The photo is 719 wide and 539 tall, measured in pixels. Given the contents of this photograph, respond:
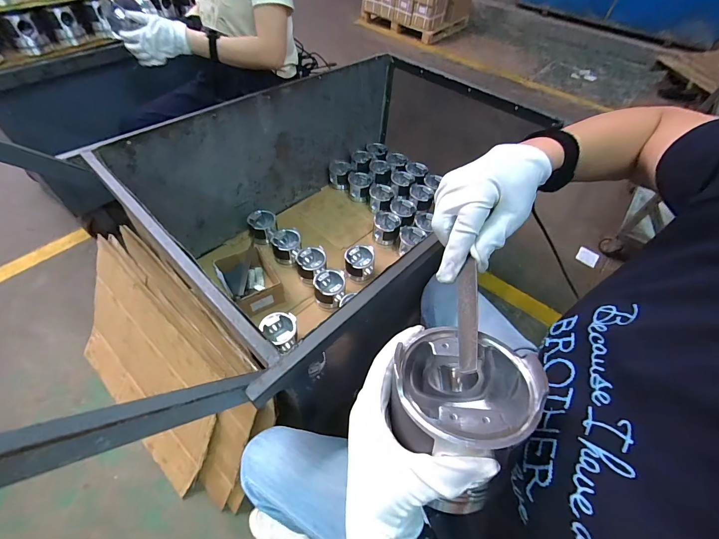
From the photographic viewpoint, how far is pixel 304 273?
3.424ft

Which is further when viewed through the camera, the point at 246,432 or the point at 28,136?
the point at 28,136

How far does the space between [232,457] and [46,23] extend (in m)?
1.343

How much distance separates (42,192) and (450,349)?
1.819m

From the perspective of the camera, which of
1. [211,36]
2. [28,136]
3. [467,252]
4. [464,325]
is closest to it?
[464,325]

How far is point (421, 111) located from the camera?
156.5 centimetres

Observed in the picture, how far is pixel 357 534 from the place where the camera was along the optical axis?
22.8 centimetres

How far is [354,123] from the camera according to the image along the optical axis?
1.317m

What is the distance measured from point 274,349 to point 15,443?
0.266 metres

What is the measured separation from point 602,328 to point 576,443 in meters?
0.089

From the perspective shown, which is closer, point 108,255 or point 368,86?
point 108,255

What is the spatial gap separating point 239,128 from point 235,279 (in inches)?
18.58

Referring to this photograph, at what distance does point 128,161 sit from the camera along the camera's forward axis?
0.791m

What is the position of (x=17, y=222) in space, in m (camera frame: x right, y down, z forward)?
(-1.385, -0.191, 1.307)

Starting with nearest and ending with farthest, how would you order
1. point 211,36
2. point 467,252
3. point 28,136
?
point 467,252
point 211,36
point 28,136

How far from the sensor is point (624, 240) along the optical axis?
1413 millimetres

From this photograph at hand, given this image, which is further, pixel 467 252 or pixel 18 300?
pixel 18 300

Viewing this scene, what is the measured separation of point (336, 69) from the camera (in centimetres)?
110.8

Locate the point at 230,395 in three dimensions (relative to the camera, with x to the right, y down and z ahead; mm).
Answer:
(-163, 160, 409)

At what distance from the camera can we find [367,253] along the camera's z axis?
1.095 m

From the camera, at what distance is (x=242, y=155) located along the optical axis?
3.338 feet

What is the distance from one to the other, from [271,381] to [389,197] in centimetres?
95.3

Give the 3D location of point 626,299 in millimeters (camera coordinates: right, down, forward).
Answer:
(213, 24, 258)
